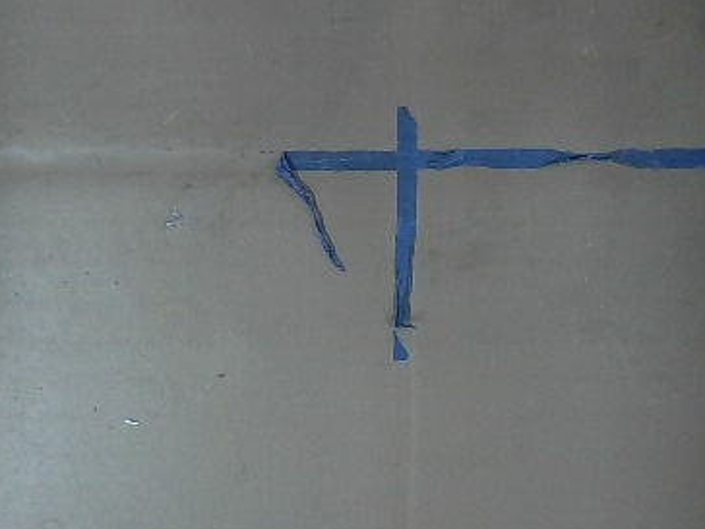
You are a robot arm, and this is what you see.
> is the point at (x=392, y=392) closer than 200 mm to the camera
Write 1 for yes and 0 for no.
0
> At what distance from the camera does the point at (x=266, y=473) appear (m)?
0.465 m.
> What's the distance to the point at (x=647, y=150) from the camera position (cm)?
46.1 cm.
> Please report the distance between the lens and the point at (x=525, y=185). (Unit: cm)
45.9 cm.
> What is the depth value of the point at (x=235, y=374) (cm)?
46.0 cm.
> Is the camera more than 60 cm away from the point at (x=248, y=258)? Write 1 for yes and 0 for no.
0
